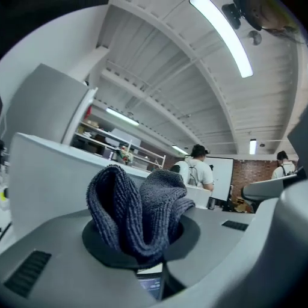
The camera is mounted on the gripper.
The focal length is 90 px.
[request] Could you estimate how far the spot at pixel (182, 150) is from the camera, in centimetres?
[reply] about 457.2 cm
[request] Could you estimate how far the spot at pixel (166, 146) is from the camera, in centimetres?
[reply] about 492.4 cm
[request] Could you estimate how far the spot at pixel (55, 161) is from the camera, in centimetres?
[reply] about 6.1 cm
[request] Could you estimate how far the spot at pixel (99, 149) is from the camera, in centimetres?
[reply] about 345.0 cm
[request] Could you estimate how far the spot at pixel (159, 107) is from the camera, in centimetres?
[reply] about 248.3 cm
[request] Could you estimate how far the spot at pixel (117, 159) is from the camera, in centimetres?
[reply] about 166.0 cm
